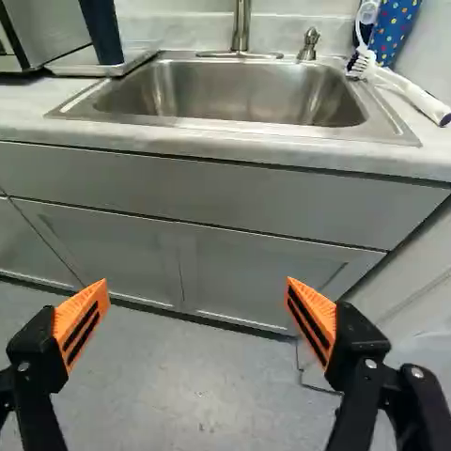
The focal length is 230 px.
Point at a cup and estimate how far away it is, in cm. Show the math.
Position in the image: (102, 33)
Edges: (89, 34), (117, 29)
Apparent span = √((117 - 89)² + (34 - 29)²) = 28 px
Physical span ≈ 7.1 cm
Depth = focal length · physical span / apparent span = 230 · 7.1 / 28 = 58.3 cm
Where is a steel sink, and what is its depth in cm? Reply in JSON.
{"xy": [233, 94], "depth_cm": 70.1}
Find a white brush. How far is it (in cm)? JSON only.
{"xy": [412, 92], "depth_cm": 40.4}
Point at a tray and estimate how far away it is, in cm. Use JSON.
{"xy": [137, 58], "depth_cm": 59.0}
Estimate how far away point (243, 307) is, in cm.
79.5
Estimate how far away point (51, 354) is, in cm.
11.3
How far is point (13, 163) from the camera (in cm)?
47.9
